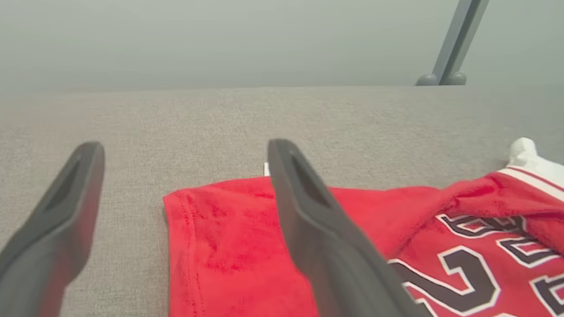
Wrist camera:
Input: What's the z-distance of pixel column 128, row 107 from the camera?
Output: Roughly 42.0 cm.
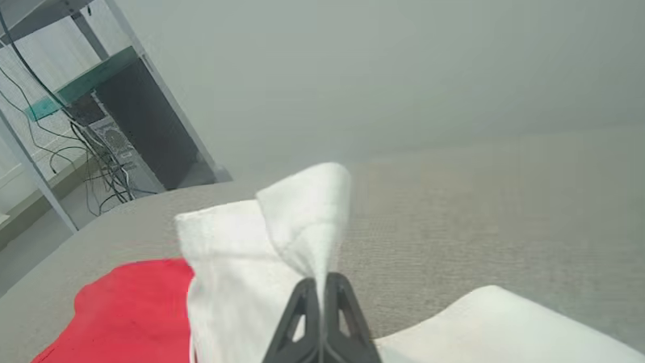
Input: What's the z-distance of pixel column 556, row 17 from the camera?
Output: Roughly 53.1 cm.
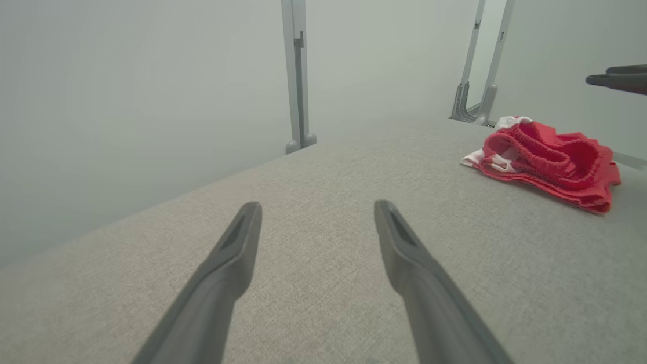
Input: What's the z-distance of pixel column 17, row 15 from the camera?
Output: Roughly 37.0 cm.
